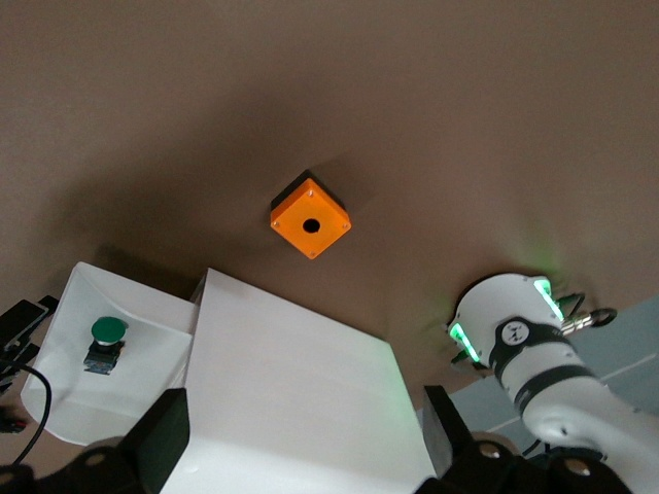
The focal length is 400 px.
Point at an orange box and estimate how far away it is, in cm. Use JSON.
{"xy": [307, 215], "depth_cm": 49.5}
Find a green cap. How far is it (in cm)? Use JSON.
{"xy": [108, 329], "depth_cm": 53.5}
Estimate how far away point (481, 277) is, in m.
0.67
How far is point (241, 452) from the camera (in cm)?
38.4
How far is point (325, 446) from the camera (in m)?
0.45
